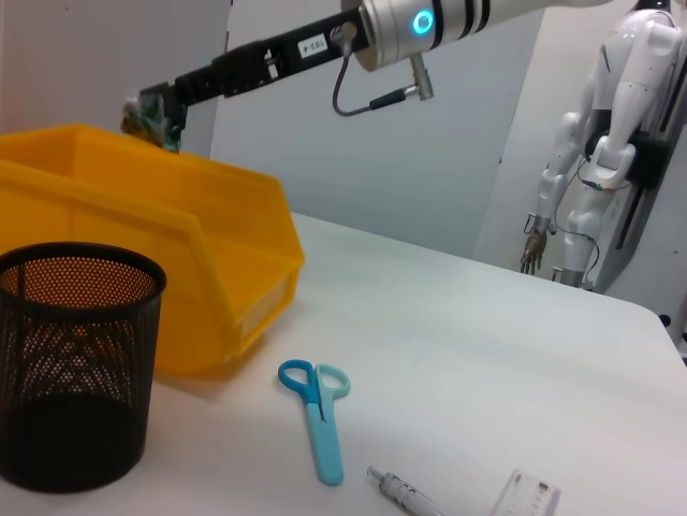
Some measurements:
Operator: How far off is the spot at column 555, row 335 from whoever took this picture?
[a] 0.351 meters [b] 0.189 meters [c] 0.101 meters [d] 0.653 meters
Robot: d
Operator: Check if the spot at column 542, row 217 is closer to camera than the spot at column 586, row 168.
[a] Yes [b] No
Robot: b
Operator: Could you estimate how much farther the spot at column 485, row 366 is from the camera than the spot at column 472, row 433?
[a] 0.101 meters [b] 0.046 meters
Robot: a
Operator: Between the spot at column 112, row 295 and the spot at column 487, row 232, which is at greater depth?
[a] the spot at column 487, row 232 [b] the spot at column 112, row 295
Robot: a
